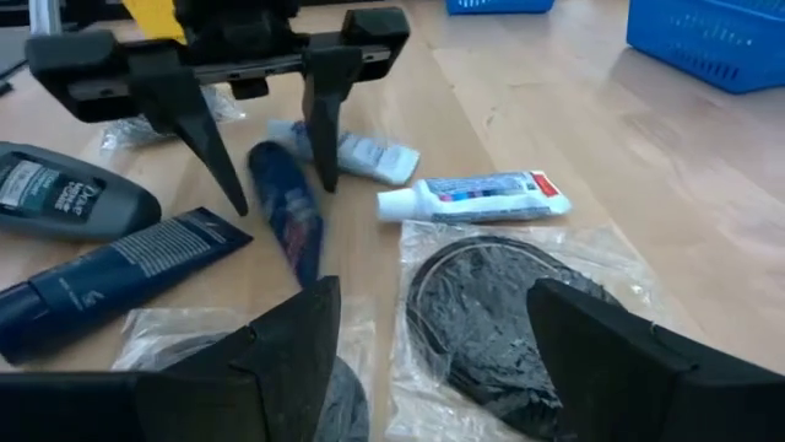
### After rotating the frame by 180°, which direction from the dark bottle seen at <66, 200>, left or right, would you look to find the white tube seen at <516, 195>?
Left.

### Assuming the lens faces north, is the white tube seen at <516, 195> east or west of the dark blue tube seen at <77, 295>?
East.

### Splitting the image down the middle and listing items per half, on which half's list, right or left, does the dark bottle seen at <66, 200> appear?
Left.

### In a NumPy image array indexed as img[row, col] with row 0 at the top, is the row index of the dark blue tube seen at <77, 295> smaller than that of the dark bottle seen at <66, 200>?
No.

